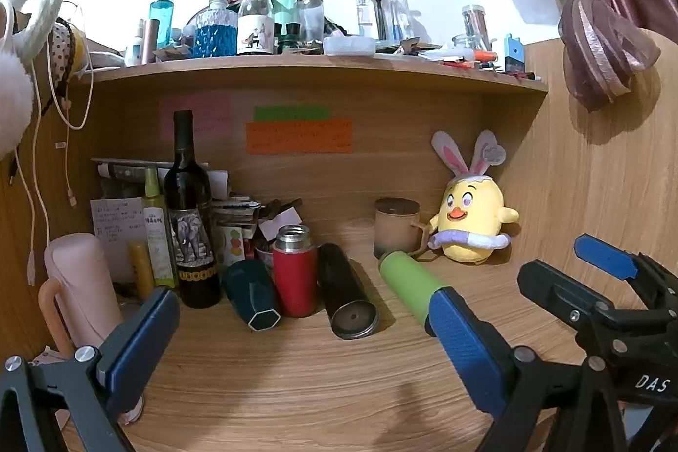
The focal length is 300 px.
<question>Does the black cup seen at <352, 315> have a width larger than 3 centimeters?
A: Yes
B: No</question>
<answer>A</answer>
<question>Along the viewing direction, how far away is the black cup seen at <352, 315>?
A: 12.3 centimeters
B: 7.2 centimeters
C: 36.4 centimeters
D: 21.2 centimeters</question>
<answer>C</answer>
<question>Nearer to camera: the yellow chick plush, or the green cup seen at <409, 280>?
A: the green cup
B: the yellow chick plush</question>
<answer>A</answer>
